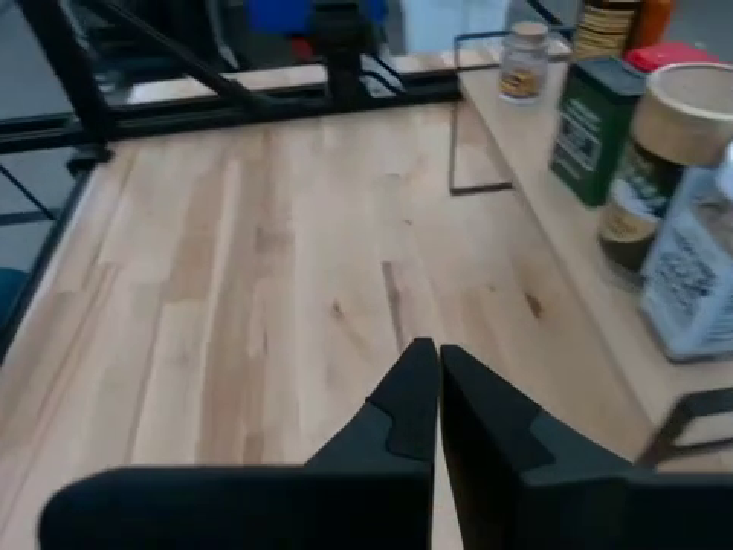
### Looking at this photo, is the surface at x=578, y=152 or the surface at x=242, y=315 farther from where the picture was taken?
the surface at x=242, y=315

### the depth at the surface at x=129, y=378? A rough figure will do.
45 centimeters

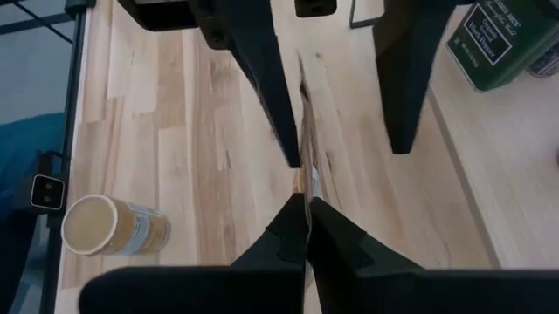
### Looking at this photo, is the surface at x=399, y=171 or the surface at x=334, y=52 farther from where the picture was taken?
the surface at x=334, y=52

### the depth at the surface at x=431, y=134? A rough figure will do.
38 centimeters

